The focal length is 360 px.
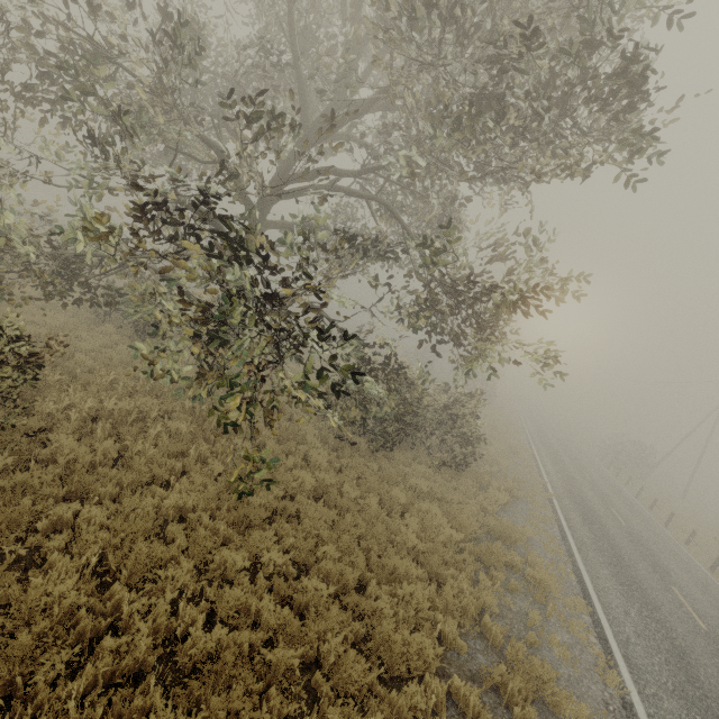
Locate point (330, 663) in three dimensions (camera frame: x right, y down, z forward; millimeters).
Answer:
(-403, 4276, 5059)

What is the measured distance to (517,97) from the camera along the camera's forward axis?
6035 millimetres

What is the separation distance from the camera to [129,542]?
18.1 feet

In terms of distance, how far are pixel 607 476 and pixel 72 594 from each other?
3470cm

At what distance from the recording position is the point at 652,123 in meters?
6.57

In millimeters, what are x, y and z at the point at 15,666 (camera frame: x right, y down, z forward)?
(-3588, 3202, 3746)

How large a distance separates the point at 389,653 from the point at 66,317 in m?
13.7

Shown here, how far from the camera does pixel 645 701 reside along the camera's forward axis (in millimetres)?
7082

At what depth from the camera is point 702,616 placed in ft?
38.2

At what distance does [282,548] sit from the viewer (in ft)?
23.8

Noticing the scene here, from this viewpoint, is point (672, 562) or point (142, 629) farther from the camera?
point (672, 562)

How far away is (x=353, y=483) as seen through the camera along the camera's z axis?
9.94 metres

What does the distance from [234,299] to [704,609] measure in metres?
18.0

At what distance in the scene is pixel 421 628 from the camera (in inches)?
257

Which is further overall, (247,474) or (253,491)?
(253,491)

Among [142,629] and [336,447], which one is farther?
[336,447]

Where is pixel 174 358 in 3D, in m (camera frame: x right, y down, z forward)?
(-3.65, -0.01, 7.11)

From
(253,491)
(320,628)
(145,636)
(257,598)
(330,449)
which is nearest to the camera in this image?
(145,636)

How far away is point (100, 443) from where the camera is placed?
7.56 m

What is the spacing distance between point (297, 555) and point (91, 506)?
372cm

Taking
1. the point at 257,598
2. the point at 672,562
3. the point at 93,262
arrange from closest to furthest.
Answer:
the point at 257,598 → the point at 93,262 → the point at 672,562
